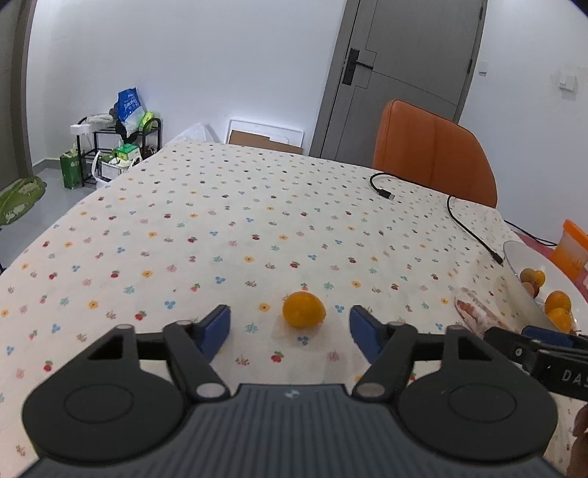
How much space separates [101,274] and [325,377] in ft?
0.569

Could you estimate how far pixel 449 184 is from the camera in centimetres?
66.7

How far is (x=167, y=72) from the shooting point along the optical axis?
1365mm

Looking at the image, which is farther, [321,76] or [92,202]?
[321,76]

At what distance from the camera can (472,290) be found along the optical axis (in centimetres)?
24.4

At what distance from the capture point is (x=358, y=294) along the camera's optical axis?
0.213 meters

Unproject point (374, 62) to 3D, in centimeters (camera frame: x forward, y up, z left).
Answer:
(130.2, 108.1, -48.8)

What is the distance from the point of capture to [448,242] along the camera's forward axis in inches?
12.74

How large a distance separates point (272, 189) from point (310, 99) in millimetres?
1411

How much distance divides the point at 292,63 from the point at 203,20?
0.640 meters

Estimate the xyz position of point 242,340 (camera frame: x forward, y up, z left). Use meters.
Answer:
(0.159, -0.058, 0.030)

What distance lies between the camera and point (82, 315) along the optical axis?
137 millimetres

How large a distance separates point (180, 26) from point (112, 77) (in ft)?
2.036

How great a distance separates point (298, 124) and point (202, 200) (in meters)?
1.480

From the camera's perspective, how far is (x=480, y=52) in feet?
3.624

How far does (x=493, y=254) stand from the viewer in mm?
322

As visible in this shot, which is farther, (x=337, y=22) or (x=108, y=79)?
(x=108, y=79)

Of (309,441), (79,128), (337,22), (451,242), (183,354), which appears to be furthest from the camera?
(79,128)

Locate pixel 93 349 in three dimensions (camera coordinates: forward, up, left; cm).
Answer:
(6.9, -3.5, 6.6)

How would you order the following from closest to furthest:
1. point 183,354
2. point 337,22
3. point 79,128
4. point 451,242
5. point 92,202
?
point 183,354 < point 92,202 < point 451,242 < point 337,22 < point 79,128

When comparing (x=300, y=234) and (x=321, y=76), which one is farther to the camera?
(x=321, y=76)

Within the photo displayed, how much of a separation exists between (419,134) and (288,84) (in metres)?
1.145

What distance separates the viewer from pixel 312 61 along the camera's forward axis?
1.346 metres
